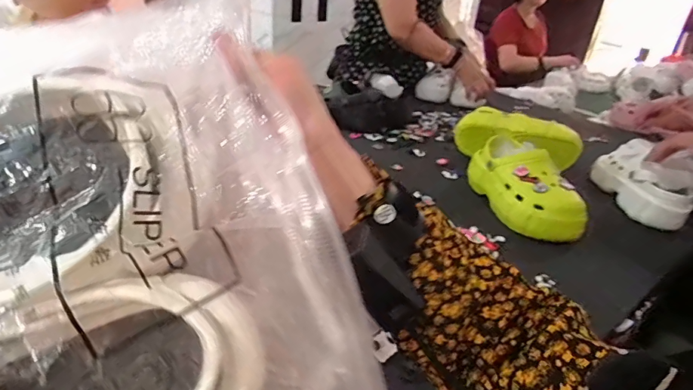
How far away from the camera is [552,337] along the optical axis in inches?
10.69

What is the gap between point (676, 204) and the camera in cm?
78.2

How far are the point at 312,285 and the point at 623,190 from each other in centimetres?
91.0

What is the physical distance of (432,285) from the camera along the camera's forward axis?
0.933 ft

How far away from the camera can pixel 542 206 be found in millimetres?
729

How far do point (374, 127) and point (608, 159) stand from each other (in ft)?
1.90

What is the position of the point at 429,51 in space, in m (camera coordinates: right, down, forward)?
(0.269, -0.468, 1.386)

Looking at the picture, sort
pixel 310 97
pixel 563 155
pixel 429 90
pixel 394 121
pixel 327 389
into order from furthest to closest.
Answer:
pixel 429 90, pixel 394 121, pixel 563 155, pixel 310 97, pixel 327 389

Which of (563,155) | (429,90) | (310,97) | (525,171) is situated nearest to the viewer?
(310,97)

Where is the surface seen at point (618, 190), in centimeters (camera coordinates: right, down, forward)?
(58.3, -0.9, 91.2)

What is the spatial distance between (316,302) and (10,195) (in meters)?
0.13

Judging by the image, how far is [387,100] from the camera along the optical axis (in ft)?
4.03

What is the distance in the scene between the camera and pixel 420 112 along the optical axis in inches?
52.66

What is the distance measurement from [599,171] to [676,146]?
0.19 m

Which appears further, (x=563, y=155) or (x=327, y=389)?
(x=563, y=155)

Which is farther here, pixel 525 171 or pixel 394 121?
pixel 394 121

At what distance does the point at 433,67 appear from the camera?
1.53m

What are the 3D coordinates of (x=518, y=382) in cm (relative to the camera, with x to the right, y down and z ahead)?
(10.8, 11.8, 26.9)

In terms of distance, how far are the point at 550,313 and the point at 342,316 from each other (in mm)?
175

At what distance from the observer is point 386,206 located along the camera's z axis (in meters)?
0.28

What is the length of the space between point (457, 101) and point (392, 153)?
61.9 cm

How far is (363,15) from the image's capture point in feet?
4.84

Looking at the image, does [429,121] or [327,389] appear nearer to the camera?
[327,389]
